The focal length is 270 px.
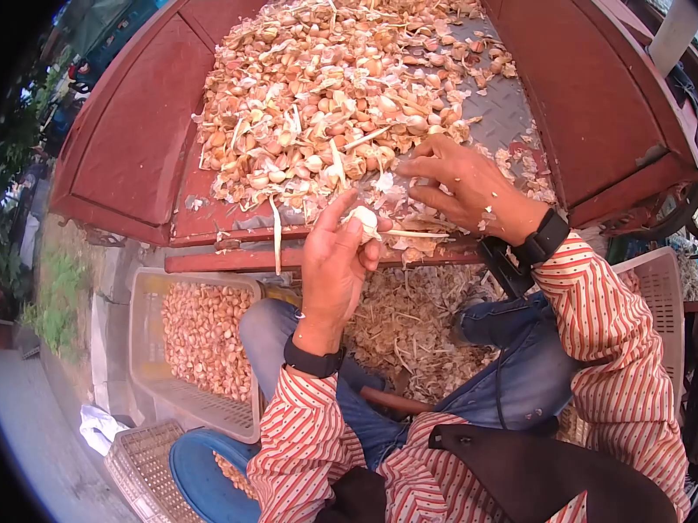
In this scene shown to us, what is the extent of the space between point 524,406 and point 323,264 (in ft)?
1.01

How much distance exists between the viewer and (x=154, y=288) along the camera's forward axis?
2.520 feet

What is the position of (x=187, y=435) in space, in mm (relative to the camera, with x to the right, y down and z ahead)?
(-436, 433, 486)

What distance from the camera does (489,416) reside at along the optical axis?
0.28 meters

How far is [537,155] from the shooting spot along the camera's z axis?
11.85 inches

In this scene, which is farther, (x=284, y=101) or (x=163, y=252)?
(x=163, y=252)

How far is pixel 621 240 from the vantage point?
54.4 centimetres

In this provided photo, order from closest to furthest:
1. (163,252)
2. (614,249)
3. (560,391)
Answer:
1. (560,391)
2. (614,249)
3. (163,252)

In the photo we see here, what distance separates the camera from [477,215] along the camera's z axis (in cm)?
21.0

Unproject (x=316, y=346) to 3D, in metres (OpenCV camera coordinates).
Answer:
(-0.033, 0.083, 0.254)

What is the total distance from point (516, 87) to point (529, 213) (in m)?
0.33

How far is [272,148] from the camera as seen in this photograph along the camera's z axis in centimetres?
35.8

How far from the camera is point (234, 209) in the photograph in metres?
0.37

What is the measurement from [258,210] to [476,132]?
33.9 centimetres

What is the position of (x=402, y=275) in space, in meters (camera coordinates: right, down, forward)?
(0.131, 0.034, 0.648)

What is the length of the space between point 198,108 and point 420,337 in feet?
2.40

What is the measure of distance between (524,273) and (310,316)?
8.27 inches

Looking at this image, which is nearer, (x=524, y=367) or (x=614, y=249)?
(x=524, y=367)

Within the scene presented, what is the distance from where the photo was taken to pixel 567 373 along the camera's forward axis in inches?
8.56

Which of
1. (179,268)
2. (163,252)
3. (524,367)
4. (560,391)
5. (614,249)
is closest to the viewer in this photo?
(560,391)

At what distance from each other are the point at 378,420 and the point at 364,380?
21.1 cm

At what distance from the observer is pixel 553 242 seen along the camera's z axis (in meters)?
0.18

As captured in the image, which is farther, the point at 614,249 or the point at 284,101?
the point at 614,249
